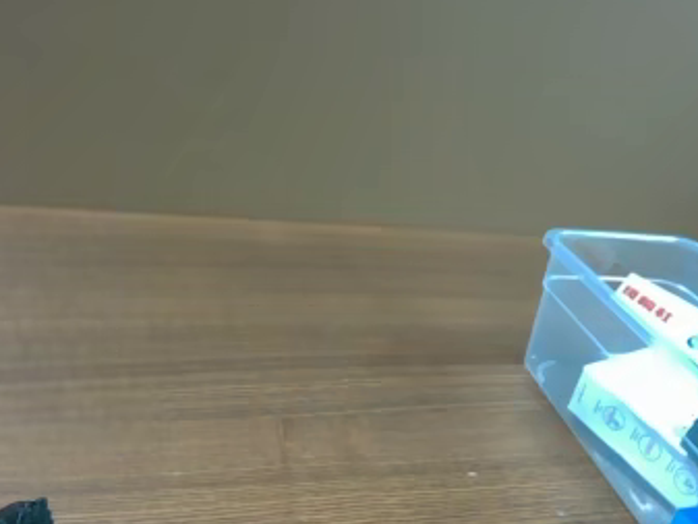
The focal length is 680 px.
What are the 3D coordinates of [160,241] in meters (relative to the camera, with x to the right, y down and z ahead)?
(-0.154, -0.016, 0.561)

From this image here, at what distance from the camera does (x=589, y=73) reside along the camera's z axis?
2.040ft

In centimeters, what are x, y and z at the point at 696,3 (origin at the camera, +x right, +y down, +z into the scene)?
(31.8, -23.6, 60.8)

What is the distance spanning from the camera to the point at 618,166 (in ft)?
2.23

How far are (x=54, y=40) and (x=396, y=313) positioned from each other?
13.00 inches

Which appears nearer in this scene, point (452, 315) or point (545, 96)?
point (452, 315)

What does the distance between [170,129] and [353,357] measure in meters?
0.26

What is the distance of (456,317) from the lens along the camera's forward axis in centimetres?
52.2

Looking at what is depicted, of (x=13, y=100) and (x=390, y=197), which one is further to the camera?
(x=390, y=197)

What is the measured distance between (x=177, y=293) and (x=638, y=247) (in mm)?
330

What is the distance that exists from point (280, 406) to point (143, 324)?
0.12m

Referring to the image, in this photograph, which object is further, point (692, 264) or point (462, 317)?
point (462, 317)

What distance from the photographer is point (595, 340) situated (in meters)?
0.39

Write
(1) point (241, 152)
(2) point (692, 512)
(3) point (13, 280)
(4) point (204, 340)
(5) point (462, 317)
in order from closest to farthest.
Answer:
(2) point (692, 512)
(4) point (204, 340)
(3) point (13, 280)
(5) point (462, 317)
(1) point (241, 152)

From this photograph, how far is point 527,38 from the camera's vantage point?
23.39 inches

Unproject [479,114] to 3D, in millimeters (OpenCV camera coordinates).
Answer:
(120, -134, 621)

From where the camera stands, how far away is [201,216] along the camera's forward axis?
614 millimetres

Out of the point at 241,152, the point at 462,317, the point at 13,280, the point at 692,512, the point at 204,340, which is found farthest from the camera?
the point at 241,152

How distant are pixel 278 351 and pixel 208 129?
0.747 feet

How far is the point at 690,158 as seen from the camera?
691 mm

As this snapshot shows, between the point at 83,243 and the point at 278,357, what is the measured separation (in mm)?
202

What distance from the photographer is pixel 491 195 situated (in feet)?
2.19

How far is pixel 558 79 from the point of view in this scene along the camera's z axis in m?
0.62
